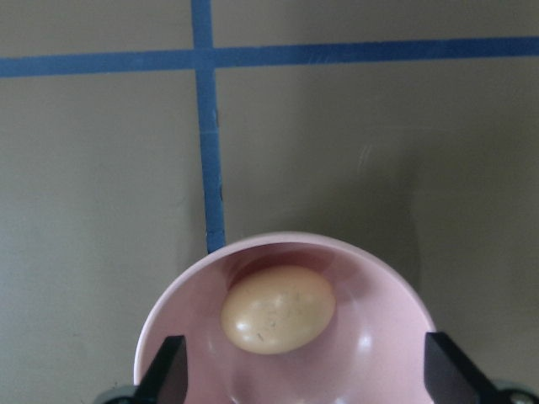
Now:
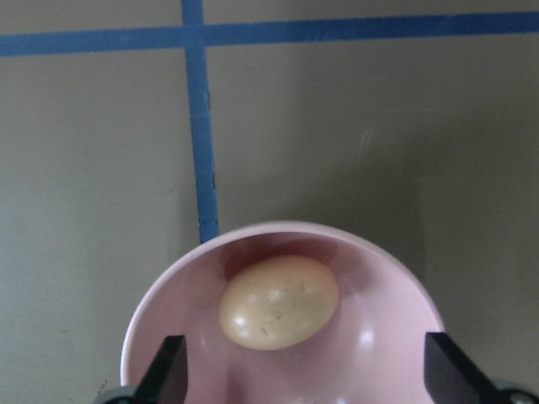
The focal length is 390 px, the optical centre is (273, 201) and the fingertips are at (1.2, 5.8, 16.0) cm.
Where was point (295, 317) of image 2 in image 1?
[292, 323]
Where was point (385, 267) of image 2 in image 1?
[381, 275]
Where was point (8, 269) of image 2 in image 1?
[25, 275]
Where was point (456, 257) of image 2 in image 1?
[450, 265]
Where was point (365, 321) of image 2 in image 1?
[364, 326]
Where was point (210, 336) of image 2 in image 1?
[217, 341]
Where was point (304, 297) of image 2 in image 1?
[301, 305]
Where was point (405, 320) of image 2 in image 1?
[402, 326]
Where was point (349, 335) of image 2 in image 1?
[347, 340]
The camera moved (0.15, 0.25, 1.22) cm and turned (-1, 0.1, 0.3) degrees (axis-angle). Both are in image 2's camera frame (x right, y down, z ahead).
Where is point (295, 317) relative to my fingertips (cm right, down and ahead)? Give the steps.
Same point in image 1: (292, 323)
Lens distortion: small
Without the rotation = (292, 323) rotated by (1, -0.1, -0.3) degrees = (292, 315)
Disparity in x = 292 - 295 = -3 px, too small to triangulate
Estimated depth ≈ 18.1 cm
Right of the camera = (x - centre x) × depth / focal length = (295 - 273) × 18.1 / 390 = 1.0 cm
Down from the camera = (y - centre y) × depth / focal length = (317 - 201) × 18.1 / 390 = 5.4 cm
Offset = (right, down, depth) - fingertips = (1.0, 5.4, 18.1) - (1.2, 5.8, 16.0) = (-0.2, -0.4, 2.1) cm
Between the fingers? no
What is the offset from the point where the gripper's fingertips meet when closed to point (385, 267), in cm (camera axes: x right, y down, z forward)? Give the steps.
Same point in image 1: (381, 275)
Lens distortion: small
Without the rotation = (381, 275) rotated by (1, -0.1, -0.3) degrees = (380, 267)
Disparity in x = 380 - 385 = -5 px, too small to triangulate
Estimated depth ≈ 16.5 cm
Right of the camera = (x - centre x) × depth / focal length = (385 - 273) × 16.5 / 390 = 4.7 cm
Down from the camera = (y - centre y) × depth / focal length = (267 - 201) × 16.5 / 390 = 2.8 cm
Offset = (right, down, depth) - fingertips = (4.7, 2.8, 16.5) - (1.2, 5.8, 16.0) = (3.5, -3.0, 0.5) cm
Between the fingers? no
